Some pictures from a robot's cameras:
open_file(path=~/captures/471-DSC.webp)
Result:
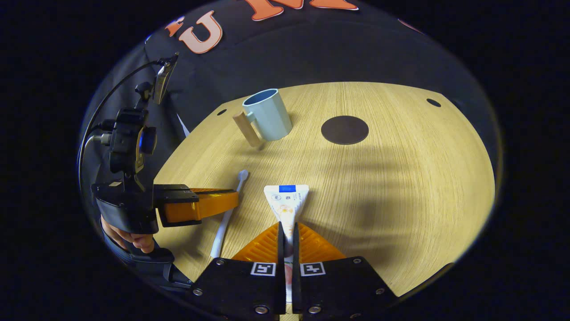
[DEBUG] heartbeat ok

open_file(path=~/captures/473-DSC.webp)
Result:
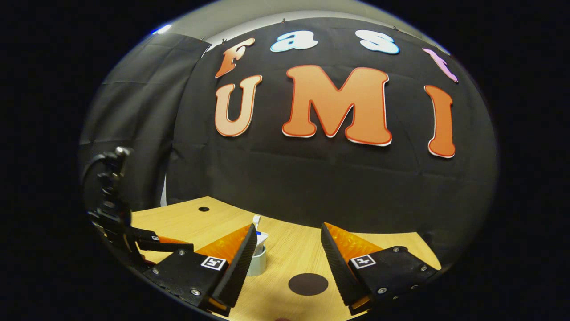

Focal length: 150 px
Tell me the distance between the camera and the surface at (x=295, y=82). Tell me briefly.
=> Approximately 16.5in.
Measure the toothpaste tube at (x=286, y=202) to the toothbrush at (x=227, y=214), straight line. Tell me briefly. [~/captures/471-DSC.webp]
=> That's roughly 4.4in.
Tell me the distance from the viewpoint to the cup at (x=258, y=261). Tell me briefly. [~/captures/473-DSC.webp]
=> 8.4in or so.
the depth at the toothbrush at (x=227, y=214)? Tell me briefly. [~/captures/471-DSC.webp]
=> Roughly 7.7in.
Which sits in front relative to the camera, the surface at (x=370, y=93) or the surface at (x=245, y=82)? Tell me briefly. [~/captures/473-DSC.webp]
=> That's the surface at (x=370, y=93).
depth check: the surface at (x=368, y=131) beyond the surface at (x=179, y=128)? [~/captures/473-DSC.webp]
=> No
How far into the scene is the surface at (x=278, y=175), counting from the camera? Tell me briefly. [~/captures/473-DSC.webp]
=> 19.9in or so.
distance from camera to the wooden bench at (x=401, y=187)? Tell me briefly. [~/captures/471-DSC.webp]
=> It's 5.4in away.
